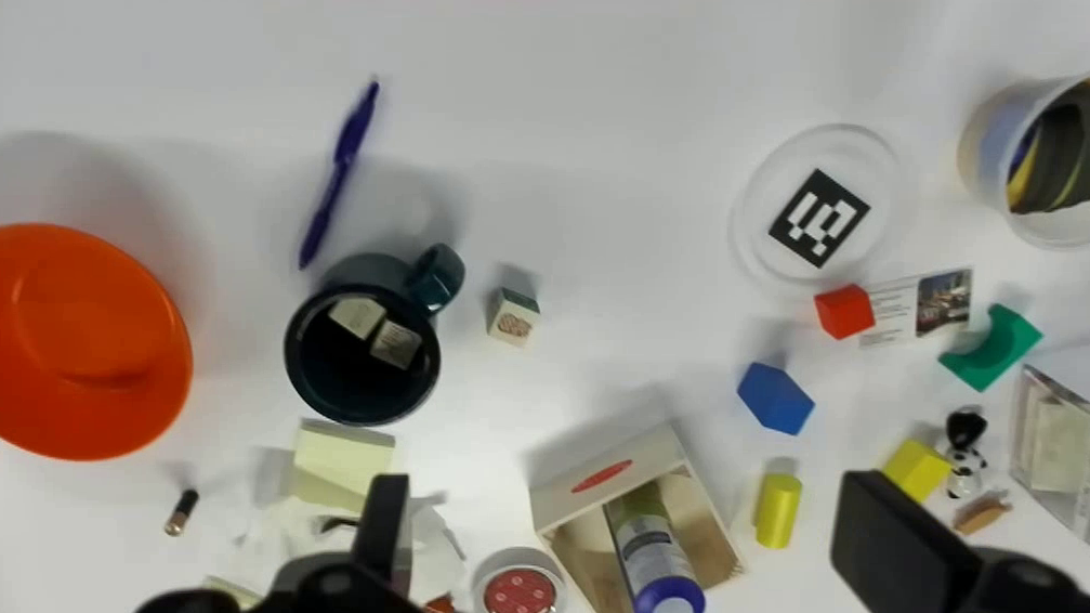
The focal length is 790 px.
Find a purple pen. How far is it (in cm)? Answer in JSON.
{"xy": [341, 167], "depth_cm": 55.5}
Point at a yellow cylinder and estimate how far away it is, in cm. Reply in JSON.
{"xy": [776, 511], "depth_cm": 67.7}
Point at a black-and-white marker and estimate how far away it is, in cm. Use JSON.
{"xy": [819, 218], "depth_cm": 58.3}
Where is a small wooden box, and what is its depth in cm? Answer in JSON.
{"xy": [589, 479], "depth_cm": 65.4}
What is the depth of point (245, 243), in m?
0.583
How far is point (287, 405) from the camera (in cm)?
64.2
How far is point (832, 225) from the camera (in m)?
0.586
